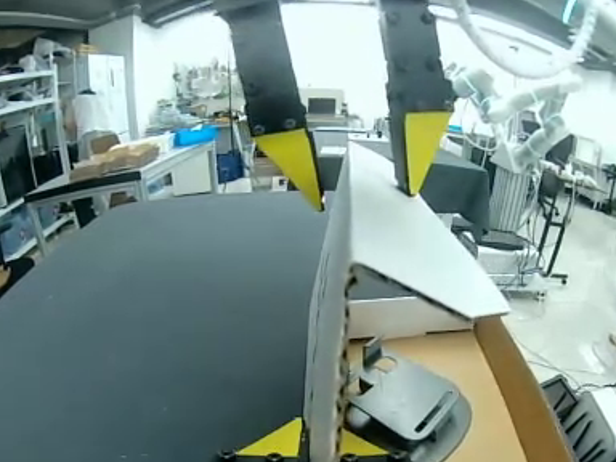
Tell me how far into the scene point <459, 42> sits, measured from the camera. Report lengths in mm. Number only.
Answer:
3286
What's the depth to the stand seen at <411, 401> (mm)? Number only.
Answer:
205
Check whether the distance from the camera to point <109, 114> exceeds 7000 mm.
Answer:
no
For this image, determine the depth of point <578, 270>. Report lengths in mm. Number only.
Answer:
2061
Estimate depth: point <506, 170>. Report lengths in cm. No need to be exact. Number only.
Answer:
171
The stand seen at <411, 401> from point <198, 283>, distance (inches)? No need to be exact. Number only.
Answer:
11
